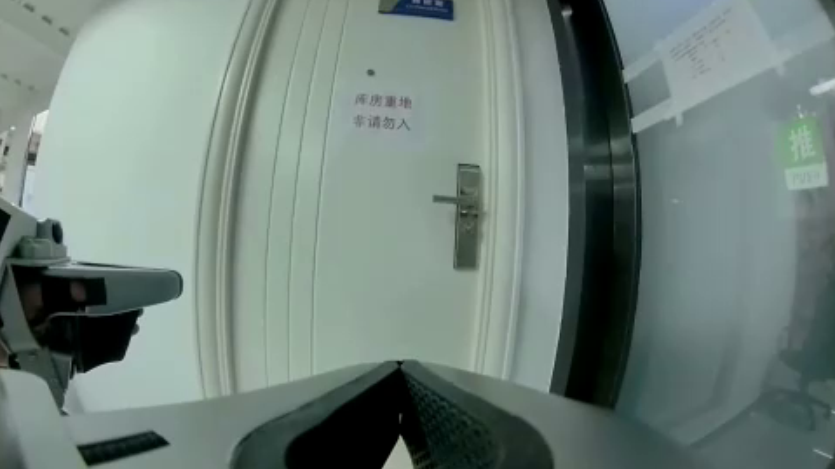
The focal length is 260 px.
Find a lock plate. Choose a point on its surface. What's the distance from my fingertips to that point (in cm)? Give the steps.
Where the fingertips would meet: at (384, 356), depth ~ 10.7 cm
Lock plate: at (464, 217), depth ~ 81.1 cm
Ahead = object depth - fingertip depth = 81.1 - 10.7 = 70.4 cm
Right of the fingertips ~ 20.9 cm
Down from the fingertips ~ -10.4 cm
Straight-line distance = sqrt(ahead**2 + right**2 + down**2) = sqrt(70.4**2 + 20.9**2 + (-10.4)**2) = 74.2 cm
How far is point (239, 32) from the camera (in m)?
0.76
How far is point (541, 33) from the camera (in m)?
0.83
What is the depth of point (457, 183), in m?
0.82
